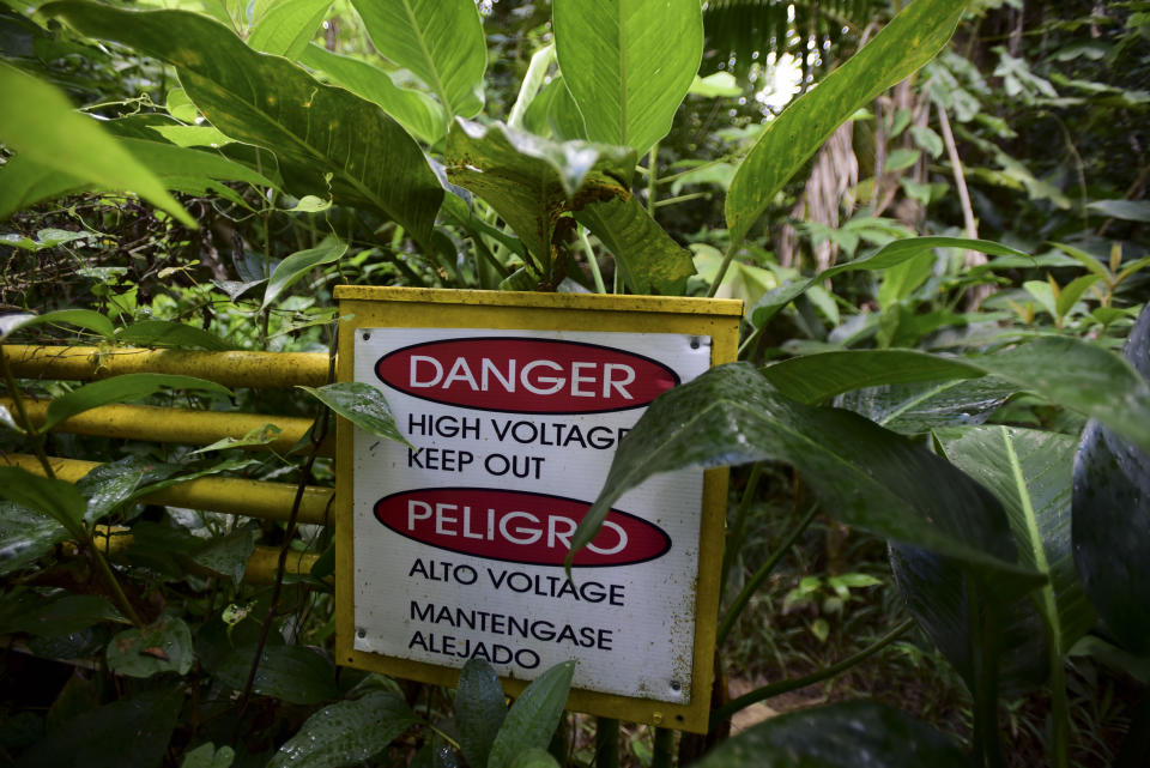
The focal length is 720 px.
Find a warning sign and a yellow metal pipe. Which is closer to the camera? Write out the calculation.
Warning sign: at (524, 505), depth ≈ 50.6 cm
Yellow metal pipe: at (254, 564), depth ≈ 64.5 cm
Comparison: 50.6 < 64.5
Answer: warning sign
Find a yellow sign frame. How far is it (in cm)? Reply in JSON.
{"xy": [540, 318], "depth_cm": 48.7}
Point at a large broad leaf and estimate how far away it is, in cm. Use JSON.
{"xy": [823, 460], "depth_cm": 34.9}
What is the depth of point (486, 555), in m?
0.517
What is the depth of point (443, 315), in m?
0.505
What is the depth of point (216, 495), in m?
0.612
